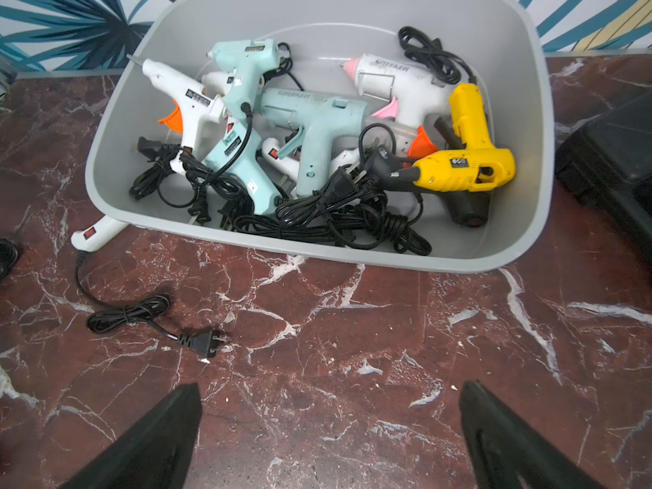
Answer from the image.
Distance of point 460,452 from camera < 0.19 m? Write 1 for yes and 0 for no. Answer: 0
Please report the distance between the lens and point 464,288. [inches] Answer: That's 11.9 in.
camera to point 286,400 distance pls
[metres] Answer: Depth: 0.288 m.
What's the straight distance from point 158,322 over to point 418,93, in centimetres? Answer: About 40.9 cm apart.
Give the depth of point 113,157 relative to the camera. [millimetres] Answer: 319 mm from the camera.
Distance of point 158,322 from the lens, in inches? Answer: Point 158,322 sits about 13.0 in away.
